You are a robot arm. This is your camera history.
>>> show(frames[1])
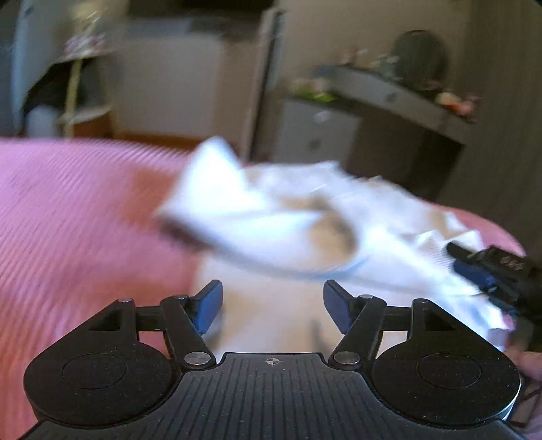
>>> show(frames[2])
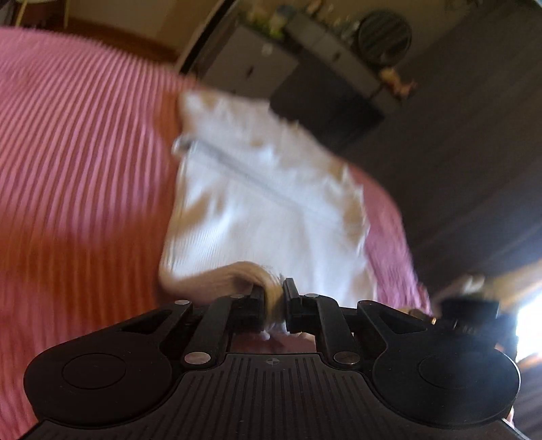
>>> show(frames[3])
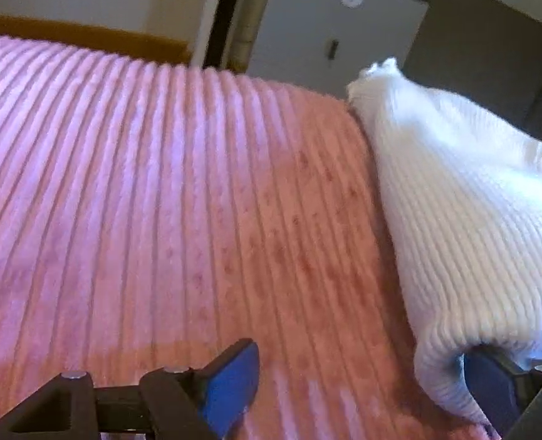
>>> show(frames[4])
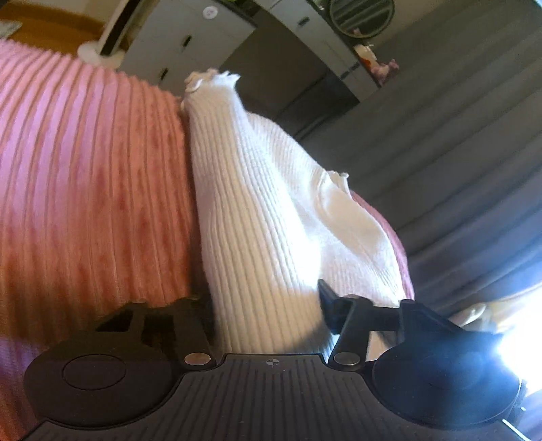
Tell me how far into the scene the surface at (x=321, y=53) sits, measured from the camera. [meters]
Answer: 0.95 meters.
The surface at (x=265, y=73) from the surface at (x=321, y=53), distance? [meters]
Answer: 0.52 meters.
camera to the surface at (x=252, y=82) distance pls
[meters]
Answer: 1.41 meters.
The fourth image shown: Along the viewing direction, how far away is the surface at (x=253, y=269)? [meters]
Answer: 0.11 meters.
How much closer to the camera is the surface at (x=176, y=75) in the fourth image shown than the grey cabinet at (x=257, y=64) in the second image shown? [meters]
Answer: 0.26 meters.
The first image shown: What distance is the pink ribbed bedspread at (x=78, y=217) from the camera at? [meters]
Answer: 0.23 meters.
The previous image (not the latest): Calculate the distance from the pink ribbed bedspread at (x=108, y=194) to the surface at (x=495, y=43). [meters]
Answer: 1.65 meters.
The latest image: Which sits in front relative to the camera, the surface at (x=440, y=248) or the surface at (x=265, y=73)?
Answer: The surface at (x=440, y=248).
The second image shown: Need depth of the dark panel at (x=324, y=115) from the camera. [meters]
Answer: 1.91 meters.
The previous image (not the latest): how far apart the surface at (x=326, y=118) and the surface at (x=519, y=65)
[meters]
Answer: 1.56 meters.
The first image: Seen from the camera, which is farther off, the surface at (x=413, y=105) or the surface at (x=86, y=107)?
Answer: The surface at (x=86, y=107).
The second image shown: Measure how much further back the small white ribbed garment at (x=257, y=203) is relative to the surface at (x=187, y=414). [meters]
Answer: 0.33 meters.
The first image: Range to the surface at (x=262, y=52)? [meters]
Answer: 1.11 meters.
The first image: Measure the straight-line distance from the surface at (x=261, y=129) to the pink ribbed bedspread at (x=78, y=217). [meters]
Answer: 1.27 meters.
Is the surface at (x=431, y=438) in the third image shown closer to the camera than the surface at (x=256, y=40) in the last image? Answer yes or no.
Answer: Yes.
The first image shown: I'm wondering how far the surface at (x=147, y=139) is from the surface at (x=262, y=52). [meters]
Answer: 1.05 meters.
